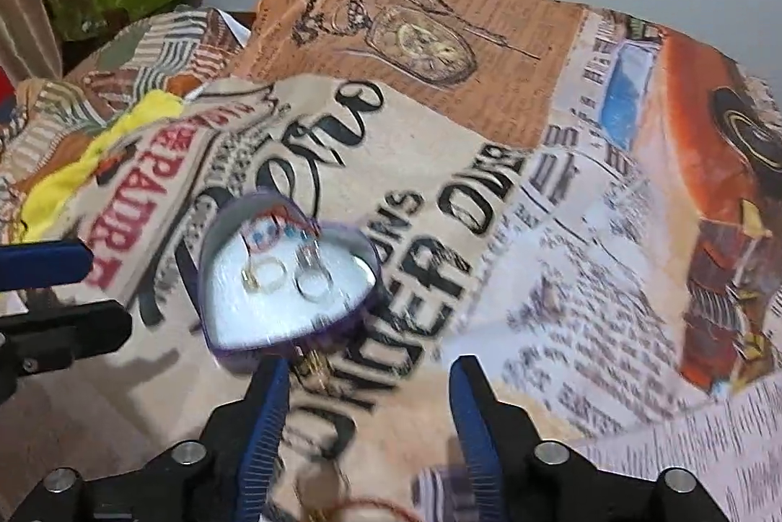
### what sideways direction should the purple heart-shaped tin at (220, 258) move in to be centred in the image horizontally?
right

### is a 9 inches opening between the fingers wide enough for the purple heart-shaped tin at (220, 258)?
yes

